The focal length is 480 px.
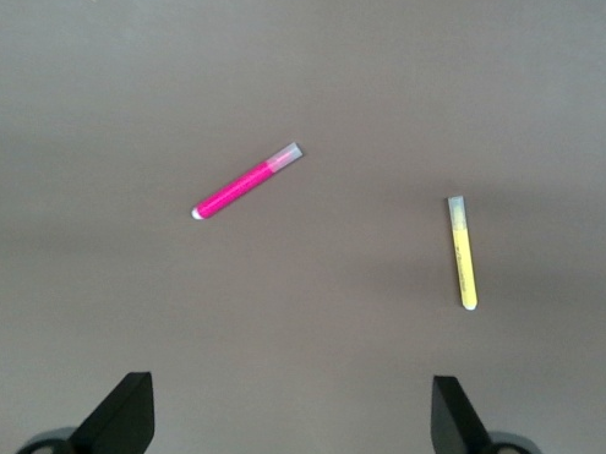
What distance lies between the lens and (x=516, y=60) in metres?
0.46

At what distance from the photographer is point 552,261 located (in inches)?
20.36

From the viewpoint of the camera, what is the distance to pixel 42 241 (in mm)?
534

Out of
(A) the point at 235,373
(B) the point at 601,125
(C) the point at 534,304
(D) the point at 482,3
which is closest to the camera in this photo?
(D) the point at 482,3

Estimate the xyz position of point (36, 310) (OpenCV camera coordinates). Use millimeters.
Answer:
(-306, 95, 560)

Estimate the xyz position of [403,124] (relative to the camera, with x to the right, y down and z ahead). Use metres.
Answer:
(0.103, -0.106, 0.480)

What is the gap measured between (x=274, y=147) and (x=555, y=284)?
0.35 m

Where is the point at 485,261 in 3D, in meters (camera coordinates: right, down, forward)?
(0.204, 0.038, 0.520)

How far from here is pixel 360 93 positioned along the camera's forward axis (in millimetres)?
473

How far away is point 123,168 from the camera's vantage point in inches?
19.91

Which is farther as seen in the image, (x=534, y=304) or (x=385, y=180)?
(x=534, y=304)

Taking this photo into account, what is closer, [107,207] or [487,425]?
[107,207]

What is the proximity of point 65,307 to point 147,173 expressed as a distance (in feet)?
0.63

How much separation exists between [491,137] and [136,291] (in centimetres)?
42.4

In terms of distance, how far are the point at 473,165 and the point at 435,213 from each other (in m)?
0.06

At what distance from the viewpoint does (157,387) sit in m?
0.58

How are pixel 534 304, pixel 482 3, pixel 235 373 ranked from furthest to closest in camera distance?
pixel 235 373, pixel 534 304, pixel 482 3

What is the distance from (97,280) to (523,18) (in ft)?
1.73

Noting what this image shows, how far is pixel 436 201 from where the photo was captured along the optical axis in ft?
1.65

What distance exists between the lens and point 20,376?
23.11 inches

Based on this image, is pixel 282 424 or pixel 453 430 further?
pixel 282 424

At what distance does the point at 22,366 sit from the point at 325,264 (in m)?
0.38

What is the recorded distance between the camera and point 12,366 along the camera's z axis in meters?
0.58
